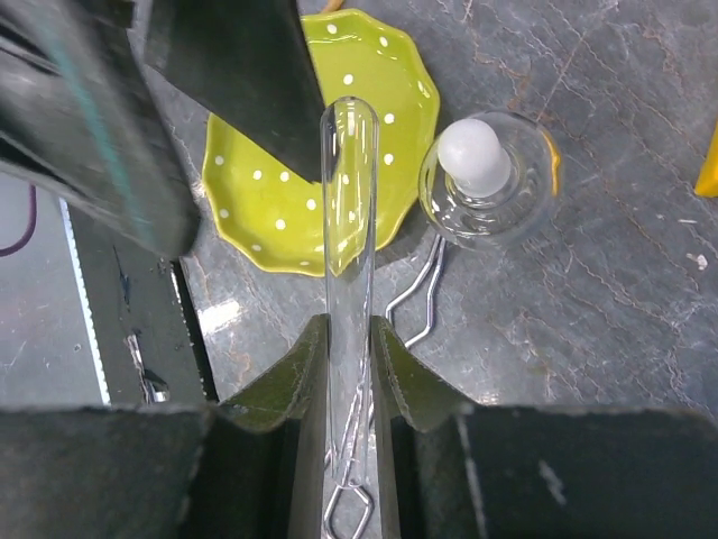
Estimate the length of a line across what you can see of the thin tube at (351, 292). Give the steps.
True size ≈ 1.4 cm
Edge pixels: (327, 292), (371, 292)
Apparent size = 371 - 327 = 44 px
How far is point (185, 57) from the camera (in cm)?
13.6
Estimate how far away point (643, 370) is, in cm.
24.5
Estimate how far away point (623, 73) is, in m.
0.257
